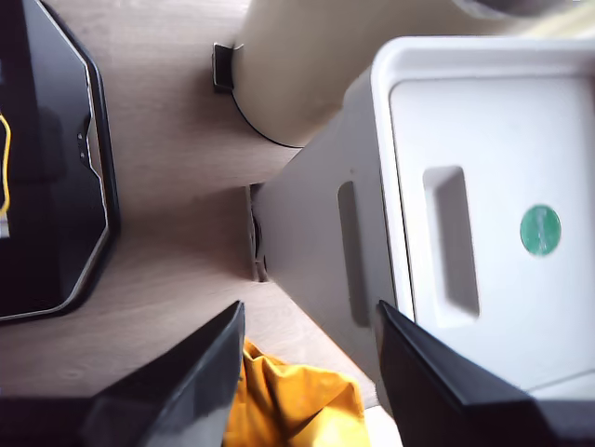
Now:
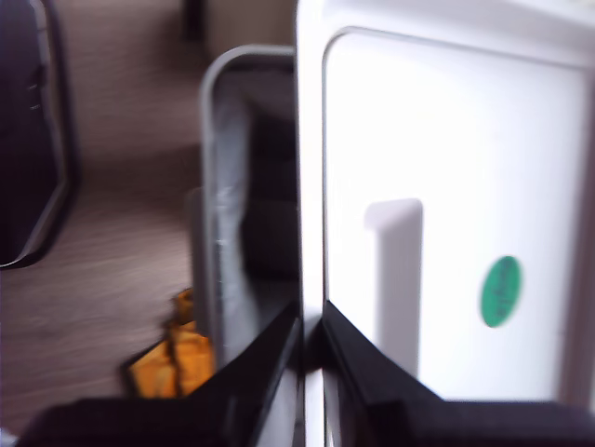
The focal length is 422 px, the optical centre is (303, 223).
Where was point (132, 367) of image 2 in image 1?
hidden
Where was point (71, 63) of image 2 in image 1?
[111, 118]
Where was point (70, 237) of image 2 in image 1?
[108, 284]
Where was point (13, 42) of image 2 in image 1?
[64, 96]
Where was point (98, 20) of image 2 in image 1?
[136, 78]
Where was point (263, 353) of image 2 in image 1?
on the gripper
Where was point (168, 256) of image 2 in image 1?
[204, 299]
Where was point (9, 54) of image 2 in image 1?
[60, 107]
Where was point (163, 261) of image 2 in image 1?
[199, 304]
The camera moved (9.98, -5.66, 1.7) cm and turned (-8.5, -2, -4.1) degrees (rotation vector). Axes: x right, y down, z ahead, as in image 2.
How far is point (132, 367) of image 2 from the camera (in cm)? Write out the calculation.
Same point in image 1: hidden, so can't triangulate
Estimated depth ~ 88.8 cm
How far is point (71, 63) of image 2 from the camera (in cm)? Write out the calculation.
Same point in image 1: (111, 118)
Lens distortion: small
Corrected for the turn = (111, 118) rotated by (8.5, 2, 4.1) degrees = (130, 37)
Disparity in x = 130 - 71 = 59 px
Pixels from centre = 130 - 303 = -173 px
Depth = (focal length * move right - pixels from centre * move ahead) / disparity = (422 * 9.98 - (-173) * 1.7) / 59 = (4211.56 - (-294.1)) / 59 = 4505.66 / 59 = 76.4 cm
